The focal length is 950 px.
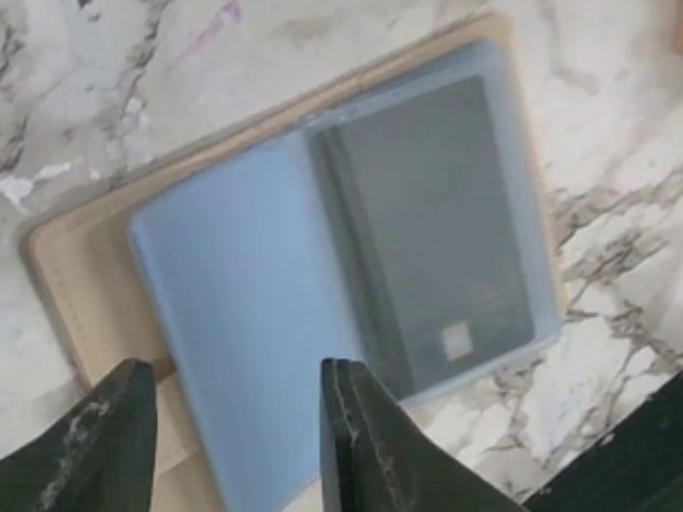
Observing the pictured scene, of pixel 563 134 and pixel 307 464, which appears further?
pixel 563 134

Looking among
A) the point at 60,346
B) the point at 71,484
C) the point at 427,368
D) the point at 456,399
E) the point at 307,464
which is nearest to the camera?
the point at 71,484

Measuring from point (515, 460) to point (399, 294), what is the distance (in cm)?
9.5

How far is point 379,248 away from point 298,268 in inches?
0.98

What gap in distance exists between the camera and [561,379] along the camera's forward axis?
33.9cm

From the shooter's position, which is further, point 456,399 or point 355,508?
point 456,399

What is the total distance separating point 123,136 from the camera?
226 mm

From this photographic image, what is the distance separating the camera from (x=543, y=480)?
34.2cm

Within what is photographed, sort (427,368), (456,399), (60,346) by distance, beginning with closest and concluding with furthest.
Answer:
1. (60,346)
2. (427,368)
3. (456,399)

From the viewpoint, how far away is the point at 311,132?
0.815 ft

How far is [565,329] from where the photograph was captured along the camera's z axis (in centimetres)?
33.6

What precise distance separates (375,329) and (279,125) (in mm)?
65

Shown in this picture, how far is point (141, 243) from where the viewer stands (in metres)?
0.209

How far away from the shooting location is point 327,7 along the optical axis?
256mm

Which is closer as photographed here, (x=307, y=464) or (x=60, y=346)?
(x=60, y=346)

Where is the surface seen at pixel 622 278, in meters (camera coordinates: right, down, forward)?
(0.101, 0.008, 0.350)

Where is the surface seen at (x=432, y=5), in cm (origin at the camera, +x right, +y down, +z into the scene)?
(2.6, -7.3, 27.7)

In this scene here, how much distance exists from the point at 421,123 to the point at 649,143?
12.4cm

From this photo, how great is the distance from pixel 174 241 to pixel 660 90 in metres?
0.208

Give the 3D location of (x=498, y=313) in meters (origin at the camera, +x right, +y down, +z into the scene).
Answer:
(0.046, 0.017, 0.286)

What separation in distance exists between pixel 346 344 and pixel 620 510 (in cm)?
16.7

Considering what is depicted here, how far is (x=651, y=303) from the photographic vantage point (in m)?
0.362

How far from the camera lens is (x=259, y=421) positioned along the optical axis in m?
0.242
